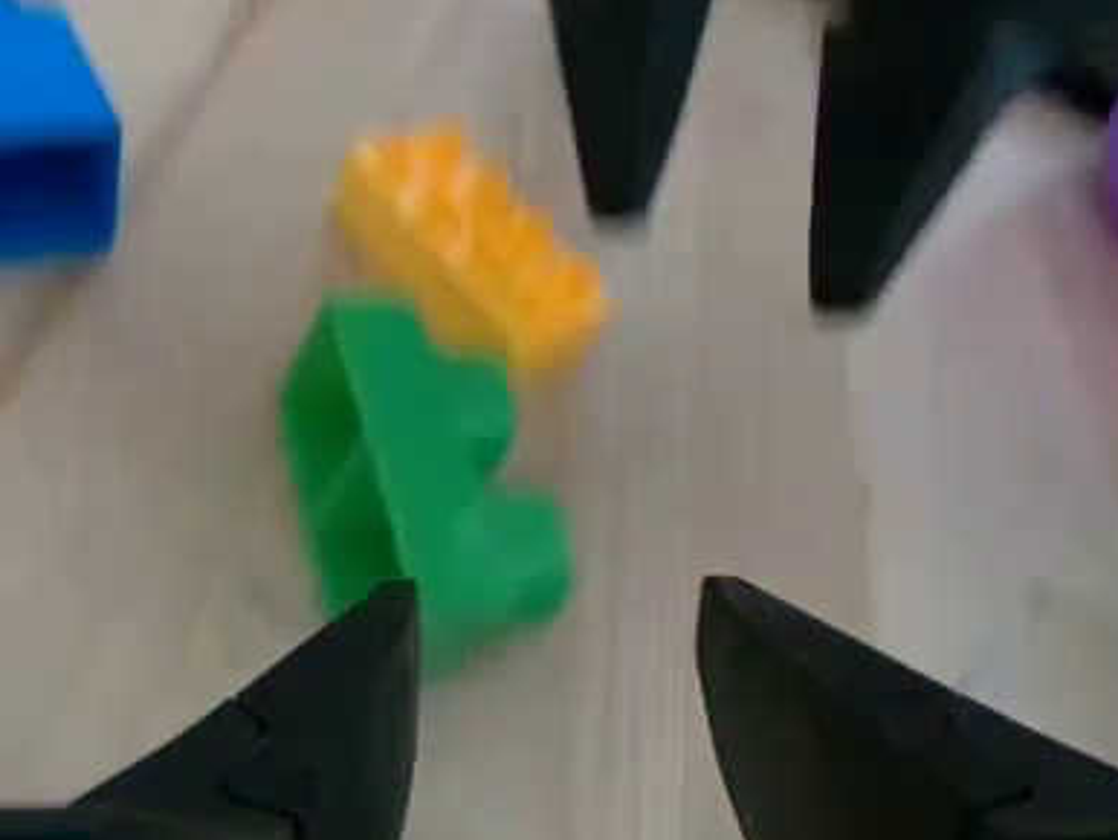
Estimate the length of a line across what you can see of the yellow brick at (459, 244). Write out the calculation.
Physical size ≈ 6.8 cm
Edge pixels: (363, 145), (568, 357)
Size in pixels = √((568 − 363)² + (357 − 145)²) = 295 px
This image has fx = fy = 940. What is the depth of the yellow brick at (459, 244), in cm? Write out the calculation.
Depth = focal length × physical size ÷ size in pixels = 940 × 6.8 ÷ 295 = 21.7 cm
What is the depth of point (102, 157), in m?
0.18
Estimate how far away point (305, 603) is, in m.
0.17
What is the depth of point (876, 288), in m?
0.17
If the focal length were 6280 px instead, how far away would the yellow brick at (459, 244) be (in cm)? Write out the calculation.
Depth = focal length × physical size ÷ size in pixels = 6280 × 6.8 ÷ 295 = 144.8 cm
